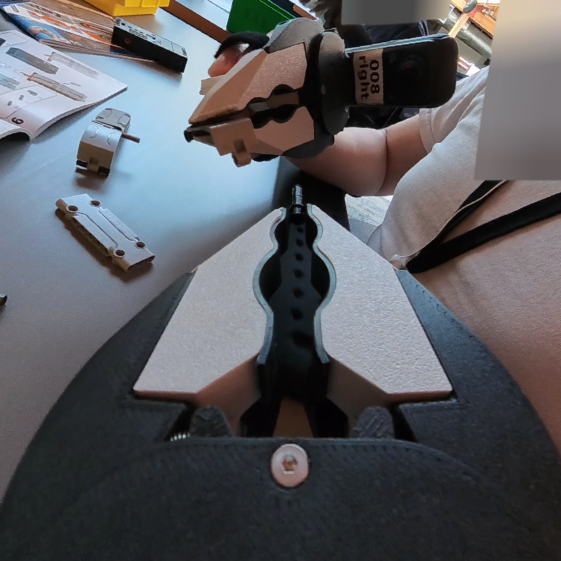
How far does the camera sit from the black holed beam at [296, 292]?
260 mm.
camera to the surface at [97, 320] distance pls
197 mm.
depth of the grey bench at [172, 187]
306 mm.
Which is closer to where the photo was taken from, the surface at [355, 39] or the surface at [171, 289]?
The surface at [171, 289].
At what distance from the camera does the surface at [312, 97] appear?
221 mm.
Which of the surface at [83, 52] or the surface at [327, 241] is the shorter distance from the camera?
The surface at [327, 241].
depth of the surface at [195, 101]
459 mm.
